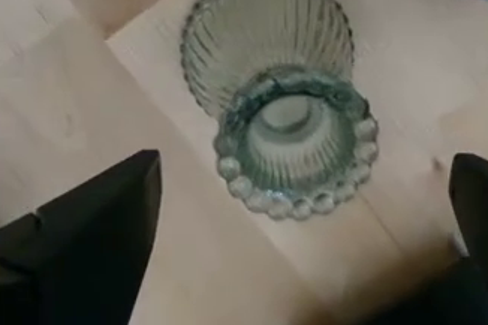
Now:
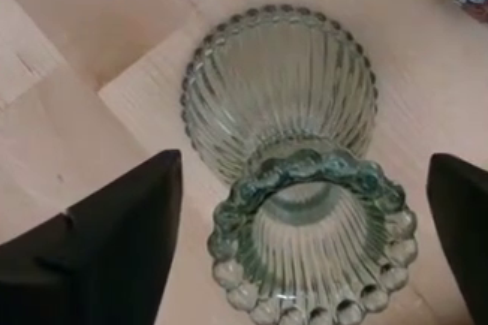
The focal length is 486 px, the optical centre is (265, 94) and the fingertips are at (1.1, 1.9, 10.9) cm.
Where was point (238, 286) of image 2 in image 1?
[237, 178]
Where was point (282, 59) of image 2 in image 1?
[271, 11]
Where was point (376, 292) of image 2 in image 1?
[345, 186]
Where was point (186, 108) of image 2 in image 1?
[185, 55]
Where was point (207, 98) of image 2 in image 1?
[206, 43]
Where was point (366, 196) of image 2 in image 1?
[340, 108]
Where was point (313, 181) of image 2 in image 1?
[298, 94]
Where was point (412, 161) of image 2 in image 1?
[385, 113]
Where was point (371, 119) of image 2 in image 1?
[348, 67]
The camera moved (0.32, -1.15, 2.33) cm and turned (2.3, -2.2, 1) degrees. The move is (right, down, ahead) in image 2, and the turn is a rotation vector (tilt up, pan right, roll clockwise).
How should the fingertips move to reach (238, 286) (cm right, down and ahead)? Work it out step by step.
Match in image 1: (237, 178)
Lens distortion: small
Corrected for the turn = (237, 178) rotated by (-2.3, 2.2, -1) degrees = (257, 198)
Parallax in y = 198 - 286 = -88 px
Pixels from centre = 198 - 94 = 104 px
Depth = (focal length × move down - pixels from centre × move ahead) / parallax = (486 × (-1.15) - 104 × 2.33) / (-88) = (-558.9 - 242.32) / (-88) = -801.22 / (-88) = 9.1 cm
Right of the camera = (x - centre x) × depth / focal length = (238 - 265) × 9.1 / 486 = -0.5 cm
Down from the camera = (y - centre y) × depth / focal length = (286 - 94) × 9.1 / 486 = 3.6 cm
From the fingertips = (right, down, depth) - fingertips = (-0.5, 3.6, 9.1) - (1.1, 1.9, 10.9) = (-1.6, 1.7, -1.8) cm
Between the fingers? maybe
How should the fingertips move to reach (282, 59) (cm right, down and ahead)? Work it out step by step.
Match in image 1: (271, 11)
Lens distortion: small
Corrected for the turn = (271, 11) rotated by (-2.3, 2.2, -1) degrees = (288, 31)
Parallax in y = 31 - 59 = -28 px
Pixels from centre = 31 - 94 = -63 px
Depth = (focal length × move down - pixels from centre × move ahead) / parallax = (486 × (-1.15) - (-63) × 2.33) / (-28) = (-558.9 - (-146.79)) / (-28) = -412.11 / (-28) = 14.7 cm
Right of the camera = (x - centre x) × depth / focal length = (282 - 265) × 14.7 / 486 = 0.5 cm
Down from the camera = (y - centre y) × depth / focal length = (59 - 94) × 14.7 / 486 = -1.1 cm
From the fingertips = (right, down, depth) - fingertips = (0.5, -1.1, 14.7) - (1.1, 1.9, 10.9) = (-0.6, -3.0, 3.8) cm
Between the fingers? no
